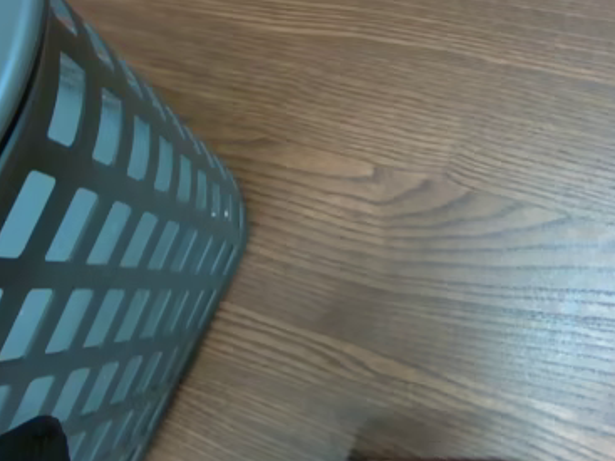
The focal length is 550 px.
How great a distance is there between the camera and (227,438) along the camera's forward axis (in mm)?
378

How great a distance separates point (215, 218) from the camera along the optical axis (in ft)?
1.015

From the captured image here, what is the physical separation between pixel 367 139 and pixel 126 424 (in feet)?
0.783

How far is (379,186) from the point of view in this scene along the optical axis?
0.378 meters

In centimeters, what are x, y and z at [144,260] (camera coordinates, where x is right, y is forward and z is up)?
(-7.2, 24.7, -1.4)

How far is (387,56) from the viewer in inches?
15.40

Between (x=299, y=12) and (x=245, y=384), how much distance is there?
0.275 meters

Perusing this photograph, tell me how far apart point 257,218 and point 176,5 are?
7.37 inches

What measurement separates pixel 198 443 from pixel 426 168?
0.250 m

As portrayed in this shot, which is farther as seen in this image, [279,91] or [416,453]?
[279,91]

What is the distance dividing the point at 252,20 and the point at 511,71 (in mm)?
196

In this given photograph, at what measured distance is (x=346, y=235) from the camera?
0.378 meters

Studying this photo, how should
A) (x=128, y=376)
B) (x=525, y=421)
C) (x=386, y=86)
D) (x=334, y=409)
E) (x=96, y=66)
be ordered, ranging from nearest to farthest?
1. (x=96, y=66)
2. (x=128, y=376)
3. (x=525, y=421)
4. (x=334, y=409)
5. (x=386, y=86)

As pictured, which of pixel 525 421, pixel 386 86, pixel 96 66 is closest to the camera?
pixel 96 66

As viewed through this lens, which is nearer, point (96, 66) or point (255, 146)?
point (96, 66)

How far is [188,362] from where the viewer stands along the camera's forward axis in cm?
39.1

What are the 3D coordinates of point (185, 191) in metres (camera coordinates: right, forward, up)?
(-0.057, 0.261, 0.018)

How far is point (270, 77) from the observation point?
41.3cm

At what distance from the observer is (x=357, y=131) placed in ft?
1.274

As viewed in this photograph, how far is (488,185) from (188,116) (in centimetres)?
22.8

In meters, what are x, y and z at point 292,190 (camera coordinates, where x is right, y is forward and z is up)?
(-0.010, 0.394, 0.028)

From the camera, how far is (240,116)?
0.414 meters

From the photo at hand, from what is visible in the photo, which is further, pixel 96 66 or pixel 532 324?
pixel 532 324
